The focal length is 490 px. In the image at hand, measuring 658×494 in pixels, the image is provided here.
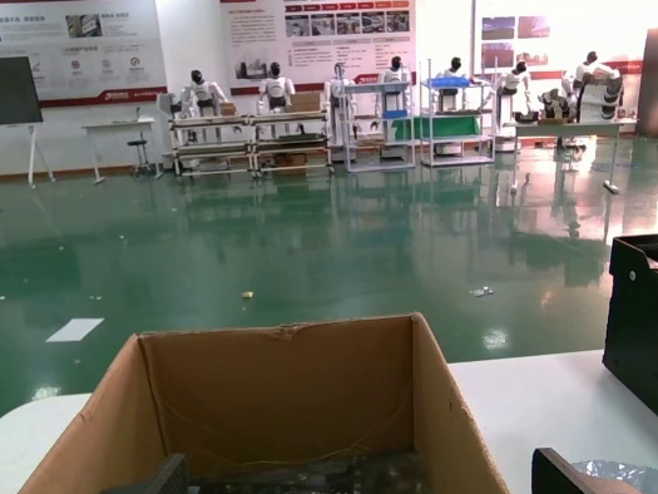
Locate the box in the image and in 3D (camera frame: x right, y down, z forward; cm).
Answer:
(282, 388), at (-4.0, 12.1, 42.1)

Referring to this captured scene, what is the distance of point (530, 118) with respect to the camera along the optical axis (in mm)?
4501

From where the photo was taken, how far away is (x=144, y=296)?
3.080 meters

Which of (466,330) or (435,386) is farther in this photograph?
(466,330)

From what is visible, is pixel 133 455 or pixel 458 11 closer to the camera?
pixel 133 455

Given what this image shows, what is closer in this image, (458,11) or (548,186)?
(548,186)

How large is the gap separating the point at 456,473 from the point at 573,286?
9.358ft

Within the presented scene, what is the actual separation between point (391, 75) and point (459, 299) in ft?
14.546

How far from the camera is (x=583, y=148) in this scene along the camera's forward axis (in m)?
6.383

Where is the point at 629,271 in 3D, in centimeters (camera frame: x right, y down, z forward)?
(32.3, 2.6, 51.6)

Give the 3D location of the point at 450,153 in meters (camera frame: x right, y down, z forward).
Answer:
(1.569, -1.202, 6.337)

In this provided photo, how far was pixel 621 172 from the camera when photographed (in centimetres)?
510.7

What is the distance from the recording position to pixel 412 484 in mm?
400

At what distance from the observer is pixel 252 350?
412 millimetres

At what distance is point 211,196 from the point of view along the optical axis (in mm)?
5506

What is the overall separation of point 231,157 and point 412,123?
2346 mm

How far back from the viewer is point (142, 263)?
3645 millimetres

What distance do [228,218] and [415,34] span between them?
3.817 m
